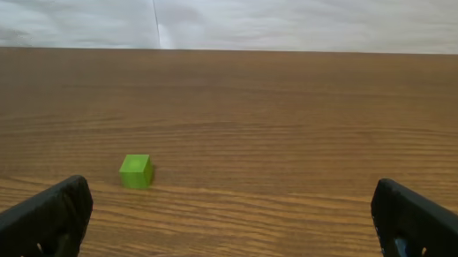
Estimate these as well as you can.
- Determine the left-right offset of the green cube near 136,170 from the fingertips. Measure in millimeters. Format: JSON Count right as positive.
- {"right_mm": -102}
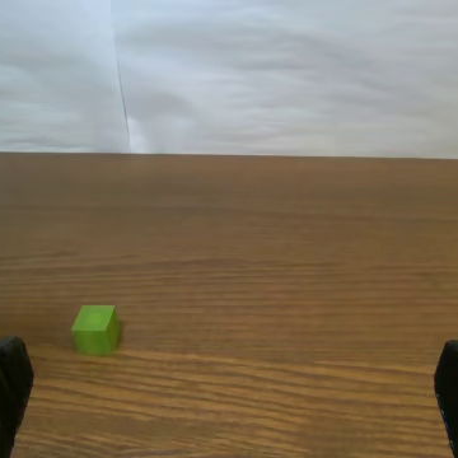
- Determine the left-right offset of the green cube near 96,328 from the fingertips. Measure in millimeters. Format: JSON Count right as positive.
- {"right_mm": -102}
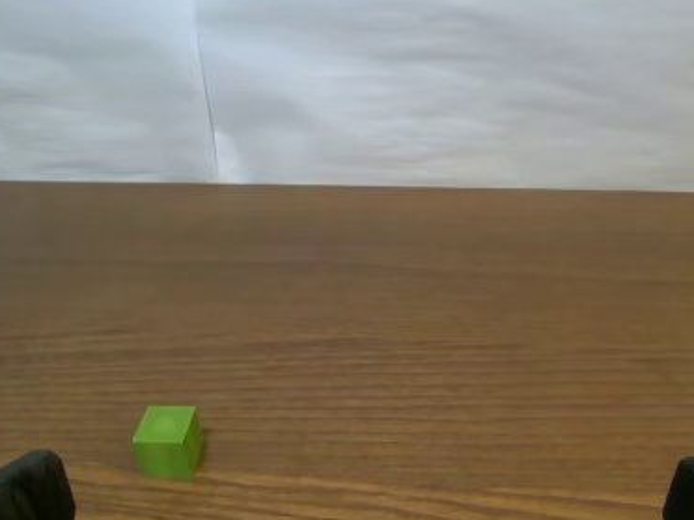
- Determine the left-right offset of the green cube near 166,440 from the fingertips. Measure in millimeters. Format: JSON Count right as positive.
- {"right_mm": -102}
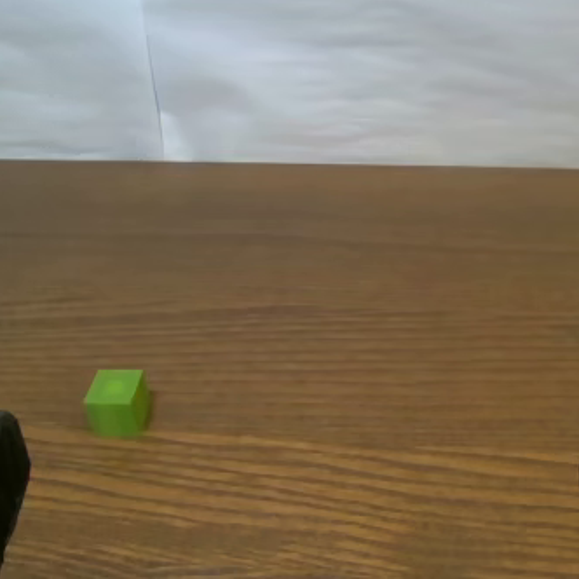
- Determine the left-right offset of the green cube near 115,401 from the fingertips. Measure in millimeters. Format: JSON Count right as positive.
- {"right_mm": -102}
